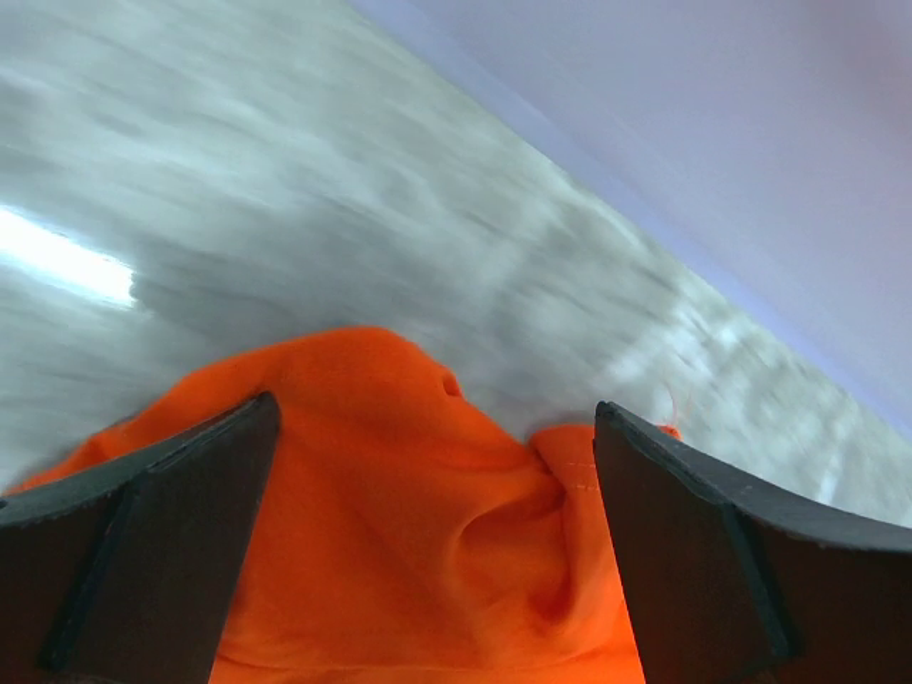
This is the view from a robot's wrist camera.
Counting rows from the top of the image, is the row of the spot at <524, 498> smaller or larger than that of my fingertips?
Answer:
larger
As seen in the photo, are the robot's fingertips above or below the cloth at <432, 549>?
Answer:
above
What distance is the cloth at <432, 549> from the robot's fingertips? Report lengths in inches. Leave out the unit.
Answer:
1.4
